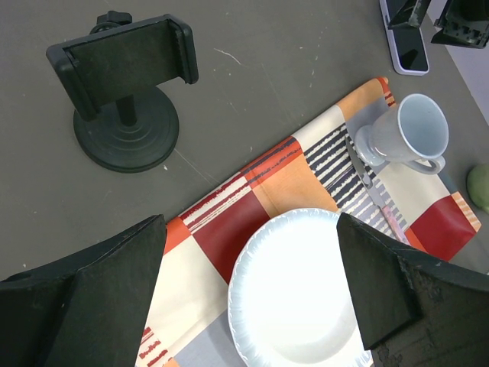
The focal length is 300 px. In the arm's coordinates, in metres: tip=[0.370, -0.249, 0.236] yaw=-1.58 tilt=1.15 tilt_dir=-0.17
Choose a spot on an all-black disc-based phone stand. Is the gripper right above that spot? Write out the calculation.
All-black disc-based phone stand: pixel (111, 69)
Where the gripper would land: (190, 242)
Error right in the image ≈ -0.075 m
Error up in the image ≈ 0.082 m
Image right, in the arm's axes = (cos(yaw), sin(yaw)) = (cos(-1.58), sin(-1.58)) = (-0.009, -1.000)
Image up, in the arm's axes = (-sin(yaw), cos(yaw)) = (1.000, -0.009)
Move = error right · image right + error up · image up = -0.075 · (-0.009, -1.000) + 0.082 · (1.000, -0.009) = (0.083, 0.074) m
New position = tip + move = (0.370, -0.249) + (0.083, 0.074) = (0.453, -0.175) m
Length of the move = √(0.083² + 0.074²) = 0.111 m
Lined up (within 0.02 m)? 0.111 ≥ 0.02, so no
